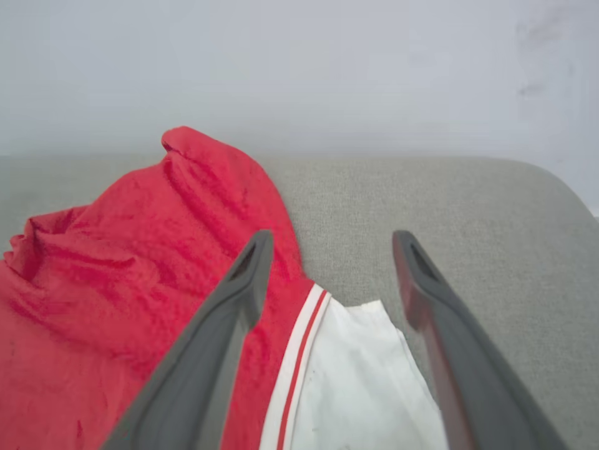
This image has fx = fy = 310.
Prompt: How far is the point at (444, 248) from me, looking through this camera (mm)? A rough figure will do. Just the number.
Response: 283

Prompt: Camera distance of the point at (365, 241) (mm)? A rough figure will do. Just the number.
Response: 295

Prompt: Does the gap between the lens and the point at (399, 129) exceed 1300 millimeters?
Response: Nope.

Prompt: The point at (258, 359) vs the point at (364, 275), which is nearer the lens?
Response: point at (258, 359)

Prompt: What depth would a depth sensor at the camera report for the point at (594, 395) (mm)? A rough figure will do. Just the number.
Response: 193

